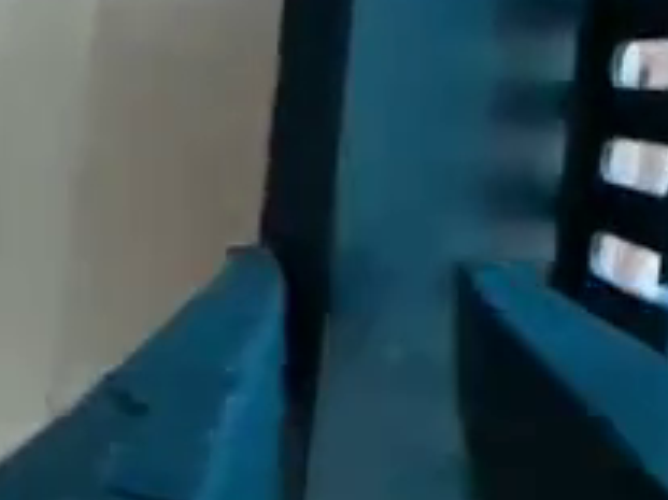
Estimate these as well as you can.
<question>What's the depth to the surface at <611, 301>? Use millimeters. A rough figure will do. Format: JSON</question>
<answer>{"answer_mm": 122}</answer>
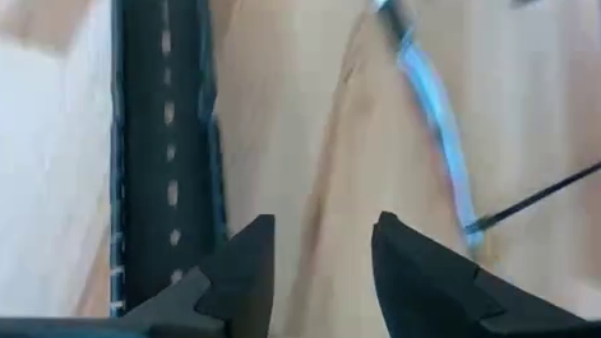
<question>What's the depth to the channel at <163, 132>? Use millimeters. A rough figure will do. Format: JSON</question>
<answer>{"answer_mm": 244}</answer>
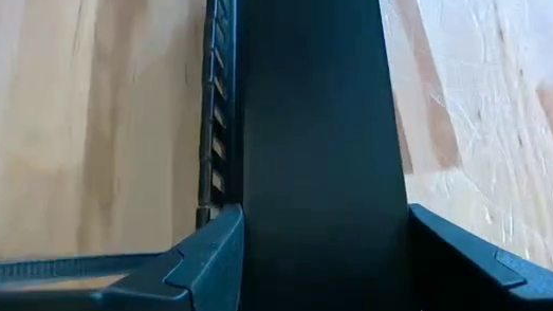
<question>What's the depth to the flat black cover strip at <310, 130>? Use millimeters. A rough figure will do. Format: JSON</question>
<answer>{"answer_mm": 105}</answer>
